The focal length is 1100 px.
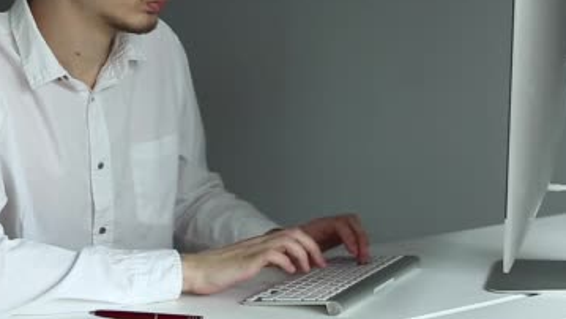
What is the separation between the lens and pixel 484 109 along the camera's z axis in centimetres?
216

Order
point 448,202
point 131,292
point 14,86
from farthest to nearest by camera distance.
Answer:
point 448,202 > point 14,86 > point 131,292

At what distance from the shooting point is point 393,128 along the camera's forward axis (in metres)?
2.33

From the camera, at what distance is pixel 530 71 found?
3.69ft

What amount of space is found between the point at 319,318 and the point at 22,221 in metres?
0.64

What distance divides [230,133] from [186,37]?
11.8 inches

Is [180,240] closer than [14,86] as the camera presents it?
No

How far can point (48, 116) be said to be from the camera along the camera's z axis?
163 centimetres

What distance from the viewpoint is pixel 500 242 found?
1.60 meters

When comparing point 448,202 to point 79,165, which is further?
point 448,202

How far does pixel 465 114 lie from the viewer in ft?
7.20

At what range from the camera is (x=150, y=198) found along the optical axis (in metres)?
1.80

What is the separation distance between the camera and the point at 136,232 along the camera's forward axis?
1.80 m

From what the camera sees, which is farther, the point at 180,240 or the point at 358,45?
the point at 358,45

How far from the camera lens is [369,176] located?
2.40m

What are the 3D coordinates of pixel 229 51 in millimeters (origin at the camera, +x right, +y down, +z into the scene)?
(-132, -265, 2681)

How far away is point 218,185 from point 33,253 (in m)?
0.68

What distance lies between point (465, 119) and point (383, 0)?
0.32 metres

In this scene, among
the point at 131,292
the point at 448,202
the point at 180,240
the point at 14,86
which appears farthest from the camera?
the point at 448,202

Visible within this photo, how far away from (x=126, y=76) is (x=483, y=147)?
0.77m

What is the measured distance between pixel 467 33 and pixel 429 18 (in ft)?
0.33

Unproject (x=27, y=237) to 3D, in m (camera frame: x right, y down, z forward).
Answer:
(-0.38, 0.12, 1.63)

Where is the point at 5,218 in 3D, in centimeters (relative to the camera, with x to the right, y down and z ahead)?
(-42, 9, 163)
